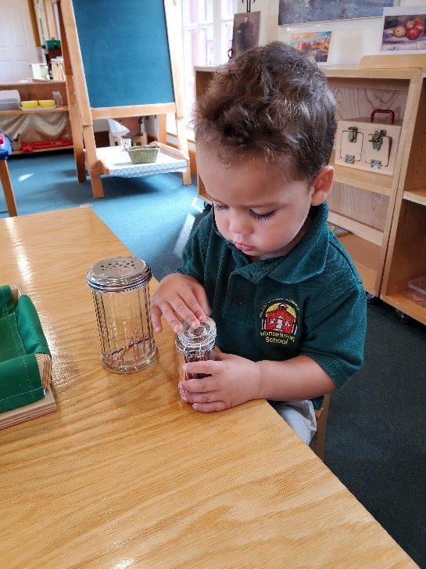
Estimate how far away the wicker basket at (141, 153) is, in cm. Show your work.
Edges: (126, 152), (159, 149)
Actual size ≈ 23.8 cm
Size in the image = √((159 - 126)² + (152 - 149)²) = 33 px
Focal length ≈ 450 px
Distance = focal length × actual size / size in the image = 450 × 23.8 / 33 = 324.5 cm
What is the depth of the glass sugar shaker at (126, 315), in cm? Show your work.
Edges: (113, 257), (136, 371)
Actual size ≈ 15.7 cm
Size in the image = √((136 - 113)² + (371 - 257)²) = 116 px
Distance = focal length × actual size / size in the image = 450 × 15.7 / 116 = 60.9 cm
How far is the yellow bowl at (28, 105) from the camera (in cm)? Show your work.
Edges: (20, 105), (39, 104)
Actual size ≈ 19.2 cm
Size in the image = √((39 - 20)² + (105 - 104)²) = 19 px
Distance = focal length × actual size / size in the image = 450 × 19.2 / 19 = 454.7 cm
